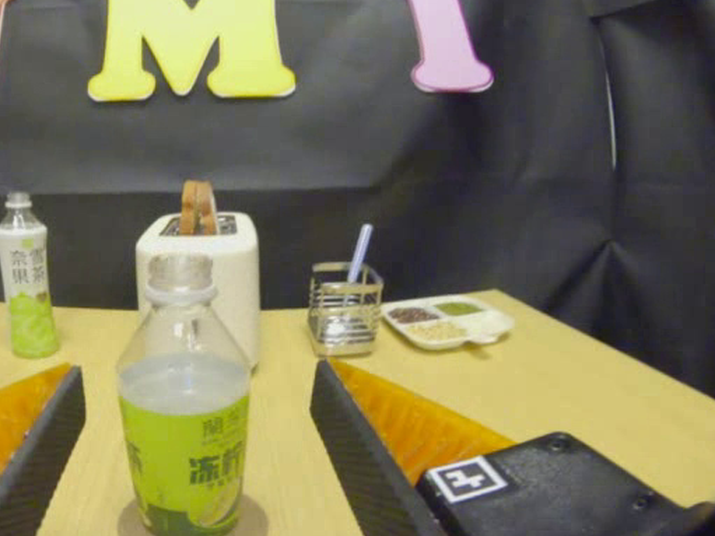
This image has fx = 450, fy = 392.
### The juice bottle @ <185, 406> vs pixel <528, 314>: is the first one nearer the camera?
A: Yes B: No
A

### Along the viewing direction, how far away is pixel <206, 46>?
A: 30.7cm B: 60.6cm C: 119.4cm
B

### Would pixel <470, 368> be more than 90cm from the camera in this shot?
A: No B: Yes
A

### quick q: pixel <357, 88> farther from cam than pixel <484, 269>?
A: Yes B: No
B

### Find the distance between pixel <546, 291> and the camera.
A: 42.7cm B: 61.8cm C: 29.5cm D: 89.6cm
D

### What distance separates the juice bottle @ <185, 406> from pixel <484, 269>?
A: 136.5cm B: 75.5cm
B

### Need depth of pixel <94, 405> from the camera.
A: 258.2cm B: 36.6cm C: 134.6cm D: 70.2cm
B

